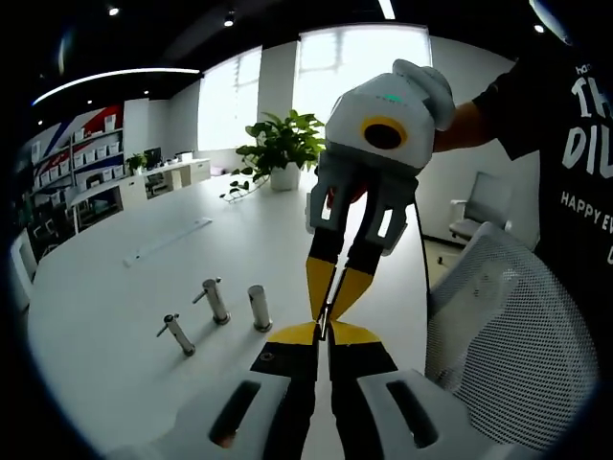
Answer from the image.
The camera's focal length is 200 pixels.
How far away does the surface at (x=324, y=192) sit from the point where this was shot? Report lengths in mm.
It's about 150 millimetres away.
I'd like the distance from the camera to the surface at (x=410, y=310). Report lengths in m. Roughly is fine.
0.28 metres, roughly.
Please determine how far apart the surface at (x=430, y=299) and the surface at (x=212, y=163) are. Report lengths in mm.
It comes to 4336 millimetres.
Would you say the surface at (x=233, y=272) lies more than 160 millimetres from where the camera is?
Yes.
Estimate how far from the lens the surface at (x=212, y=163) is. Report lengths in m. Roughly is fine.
3.56 metres.
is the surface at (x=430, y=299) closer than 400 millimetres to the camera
Yes.
